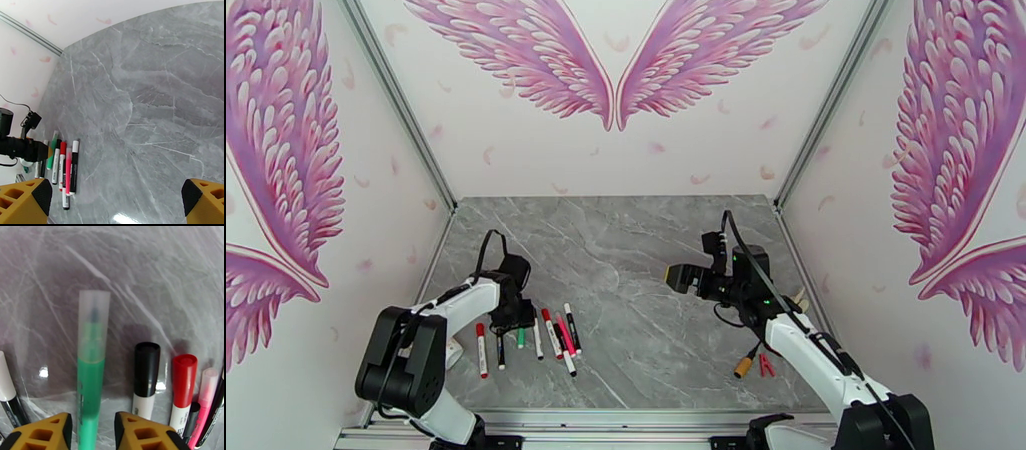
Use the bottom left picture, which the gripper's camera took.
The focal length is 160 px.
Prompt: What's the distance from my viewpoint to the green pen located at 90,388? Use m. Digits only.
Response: 0.082

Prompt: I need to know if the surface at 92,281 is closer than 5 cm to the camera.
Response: nope

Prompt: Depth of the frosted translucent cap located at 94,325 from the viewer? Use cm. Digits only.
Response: 7.3

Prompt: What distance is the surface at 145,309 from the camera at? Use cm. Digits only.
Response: 8.8

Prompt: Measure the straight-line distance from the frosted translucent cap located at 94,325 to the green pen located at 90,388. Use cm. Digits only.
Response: 3.5

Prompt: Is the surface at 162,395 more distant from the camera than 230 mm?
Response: nope

